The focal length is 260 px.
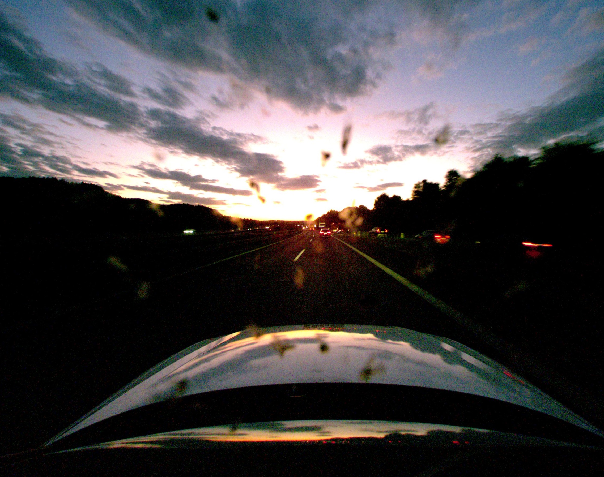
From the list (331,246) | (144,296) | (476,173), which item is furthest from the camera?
(476,173)

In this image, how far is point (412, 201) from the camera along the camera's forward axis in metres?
50.4

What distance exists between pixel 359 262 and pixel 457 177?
3861 cm

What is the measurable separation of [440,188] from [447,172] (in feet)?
15.7

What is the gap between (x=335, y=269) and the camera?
30.8 feet

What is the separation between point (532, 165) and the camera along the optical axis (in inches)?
1237

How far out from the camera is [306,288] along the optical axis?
6.57 meters

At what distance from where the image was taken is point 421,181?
165ft

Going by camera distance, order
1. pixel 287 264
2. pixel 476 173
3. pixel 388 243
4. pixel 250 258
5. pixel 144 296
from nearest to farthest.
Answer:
pixel 144 296 < pixel 287 264 < pixel 250 258 < pixel 388 243 < pixel 476 173

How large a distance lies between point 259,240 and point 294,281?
19.7m

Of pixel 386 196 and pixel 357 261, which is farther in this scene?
pixel 386 196

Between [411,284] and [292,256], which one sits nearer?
[411,284]

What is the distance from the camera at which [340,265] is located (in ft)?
34.3

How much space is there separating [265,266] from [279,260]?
81.4 inches

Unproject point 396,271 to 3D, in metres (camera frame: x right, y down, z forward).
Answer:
(3.22, 1.10, 8.63)

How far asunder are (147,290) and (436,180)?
5082 cm

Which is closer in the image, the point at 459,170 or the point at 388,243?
the point at 388,243

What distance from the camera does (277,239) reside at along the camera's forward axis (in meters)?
33.9

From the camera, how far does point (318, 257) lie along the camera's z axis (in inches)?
543

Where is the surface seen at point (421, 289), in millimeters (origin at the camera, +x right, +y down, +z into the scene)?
(2863, 1218, 6061)

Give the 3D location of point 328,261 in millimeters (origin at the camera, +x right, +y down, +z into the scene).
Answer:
(1230, 1051, 11742)

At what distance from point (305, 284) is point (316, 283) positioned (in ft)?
1.26

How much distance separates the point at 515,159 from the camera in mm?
35243
